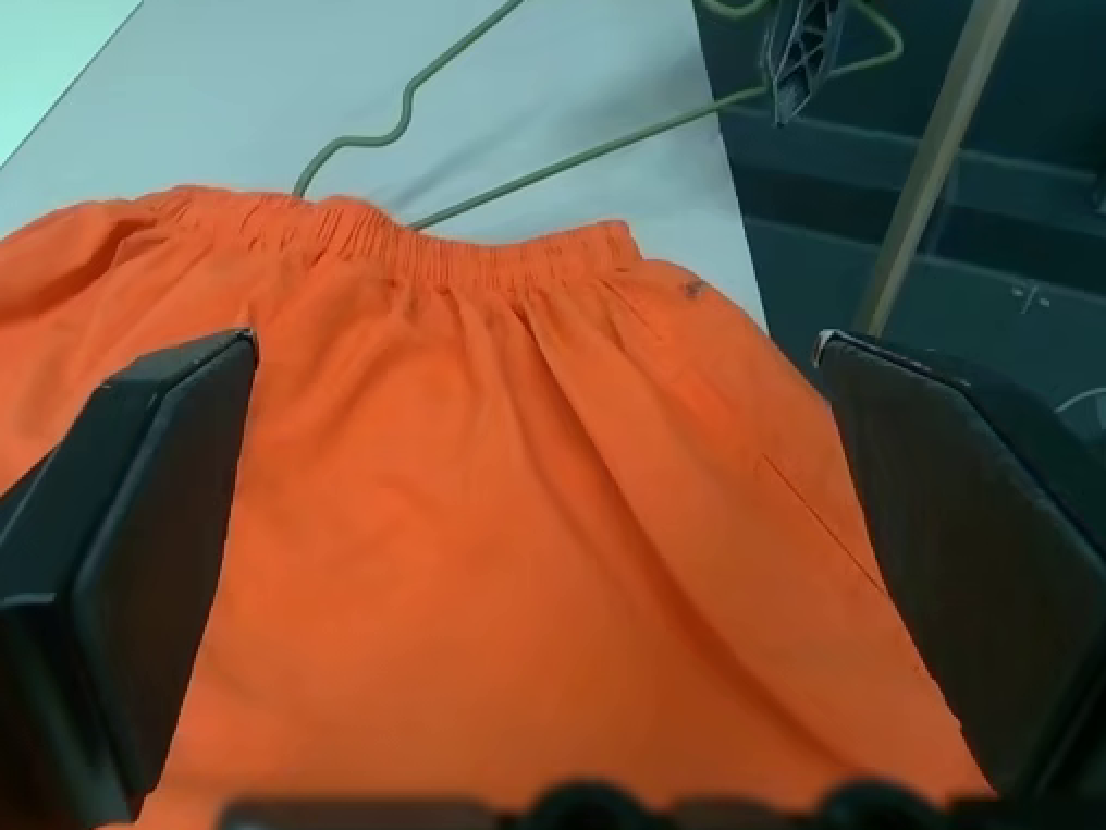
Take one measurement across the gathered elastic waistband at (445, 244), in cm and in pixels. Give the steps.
Physical span ≈ 19.9 cm
Edge pixels: (177, 221), (637, 262)
Span in the image = √((637 - 177)² + (262 - 221)²) = 462 px
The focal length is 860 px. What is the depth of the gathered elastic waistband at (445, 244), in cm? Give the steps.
Distance from the camera = focal length × physical span / span in the image = 860 × 19.9 / 462 = 37.0 cm
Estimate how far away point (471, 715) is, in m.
0.218
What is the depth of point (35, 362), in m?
0.324
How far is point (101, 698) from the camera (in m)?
0.065
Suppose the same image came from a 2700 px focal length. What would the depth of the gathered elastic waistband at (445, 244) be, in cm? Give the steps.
Distance from the camera = focal length × physical span / span in the image = 2700 × 19.9 / 462 = 116.3 cm
